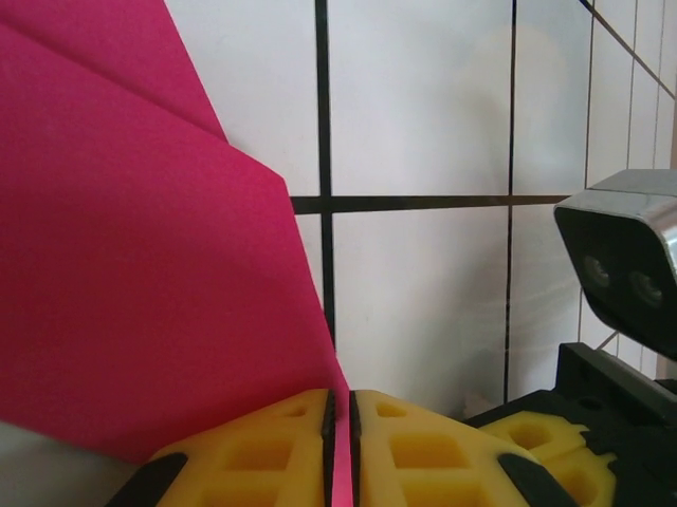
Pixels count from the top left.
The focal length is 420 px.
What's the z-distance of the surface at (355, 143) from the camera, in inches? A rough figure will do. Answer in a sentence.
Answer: Relative to the camera, the surface at (355, 143) sits at a depth of 4 in.
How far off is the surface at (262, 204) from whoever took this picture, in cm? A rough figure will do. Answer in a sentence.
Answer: The z-distance from the camera to the surface at (262, 204) is 7 cm.
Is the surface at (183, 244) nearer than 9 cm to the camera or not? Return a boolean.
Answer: True
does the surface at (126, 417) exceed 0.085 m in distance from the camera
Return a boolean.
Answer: False
